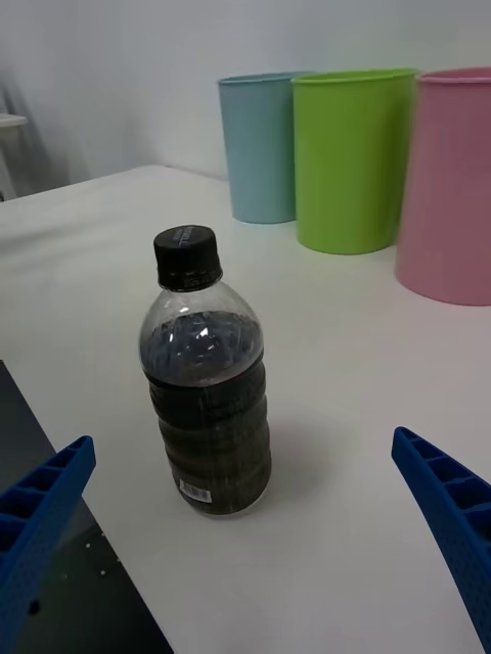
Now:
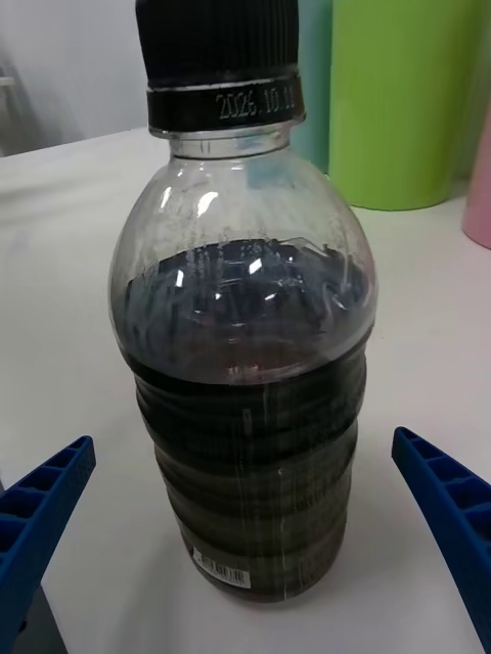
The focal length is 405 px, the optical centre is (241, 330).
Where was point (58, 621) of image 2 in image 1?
[102, 527]
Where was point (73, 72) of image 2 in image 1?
[81, 114]
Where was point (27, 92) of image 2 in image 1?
[37, 128]
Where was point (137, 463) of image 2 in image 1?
[146, 442]
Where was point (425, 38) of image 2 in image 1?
[358, 133]
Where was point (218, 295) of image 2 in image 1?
[186, 349]
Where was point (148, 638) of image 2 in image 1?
[154, 533]
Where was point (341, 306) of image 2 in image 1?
[239, 352]
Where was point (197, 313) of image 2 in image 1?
[178, 354]
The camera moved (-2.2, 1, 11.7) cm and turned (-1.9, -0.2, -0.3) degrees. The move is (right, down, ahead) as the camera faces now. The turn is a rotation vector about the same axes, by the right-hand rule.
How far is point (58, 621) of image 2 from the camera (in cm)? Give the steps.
Same point in image 1: (102, 527)
Lens distortion: too large to triangulate
Estimated depth ≈ 15.2 cm
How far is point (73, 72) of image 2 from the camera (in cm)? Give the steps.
Same point in image 1: (81, 114)
Lens distortion: too large to triangulate
Estimated depth ≈ 124.3 cm
